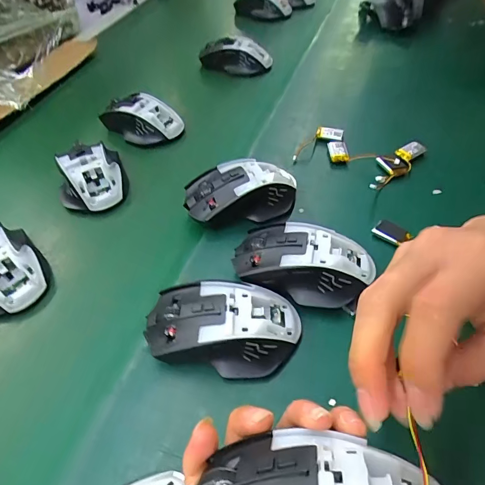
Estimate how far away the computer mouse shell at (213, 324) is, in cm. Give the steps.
Edges: (152, 308), (296, 349)
Physical span ≈ 11.4 cm
Span in the image = sqrt((296 - 152)^2 + (349 - 308)^2) = 150 px
Focal length ≈ 380 px
Depth = focal length * physical span / span in the image = 380 * 11.4 / 150 = 28.9 cm
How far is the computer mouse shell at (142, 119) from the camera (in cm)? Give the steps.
Edges: (99, 118), (181, 118)
Physical span ≈ 10.7 cm
Span in the image = 181 - 99 = 82 px
Depth = focal length * physical span / span in the image = 380 * 10.7 / 82 = 49.6 cm
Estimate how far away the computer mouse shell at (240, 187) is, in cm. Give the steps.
Edges: (185, 193), (296, 189)
Physical span ≈ 11.3 cm
Span in the image = sqrt((296 - 185)^2 + (193 - 189)^2) = 111 px
Depth = focal length * physical span / span in the image = 380 * 11.3 / 111 = 38.7 cm
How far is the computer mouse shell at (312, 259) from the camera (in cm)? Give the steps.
Edges: (249, 231), (370, 284)
Physical span ≈ 11.1 cm
Span in the image = sqrt((370 - 249)^2 + (284 - 231)^2) = 132 px
Depth = focal length * physical span / span in the image = 380 * 11.1 / 132 = 32.0 cm
